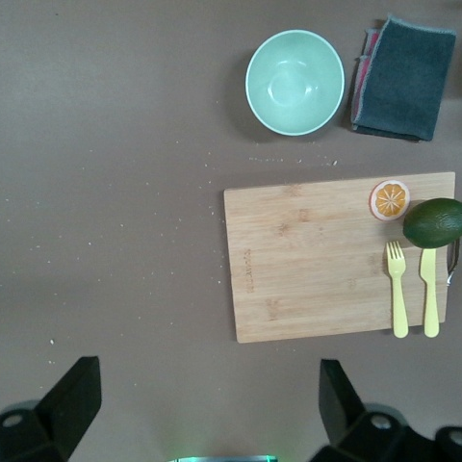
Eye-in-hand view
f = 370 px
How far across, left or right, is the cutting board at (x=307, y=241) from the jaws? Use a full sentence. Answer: The arm's lateral step to align the jaws with the cutting board is 11.4 cm to the right.
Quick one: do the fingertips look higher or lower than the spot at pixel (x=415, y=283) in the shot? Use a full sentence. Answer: The fingertips are lower in the shot.
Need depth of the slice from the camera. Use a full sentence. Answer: The distance from the camera to the slice is 52.5 cm.
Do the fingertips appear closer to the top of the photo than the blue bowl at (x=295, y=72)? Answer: No.
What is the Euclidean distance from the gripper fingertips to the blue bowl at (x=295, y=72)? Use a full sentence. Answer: The Euclidean distance from the gripper fingertips to the blue bowl at (x=295, y=72) is 42.1 cm.
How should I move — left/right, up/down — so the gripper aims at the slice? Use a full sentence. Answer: To aim the arm at the slice, jog it 22.6 cm to the right and 6.1 cm up.
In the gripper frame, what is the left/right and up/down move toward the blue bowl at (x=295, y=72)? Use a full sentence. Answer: Aligning the claw with the blue bowl at (x=295, y=72) in the gripper's frame takes 8.7 cm to the right and 22.8 cm up.
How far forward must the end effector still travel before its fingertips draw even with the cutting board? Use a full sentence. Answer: For the fingertips to be even with the cutting board, the arm must advance 37.5 cm.
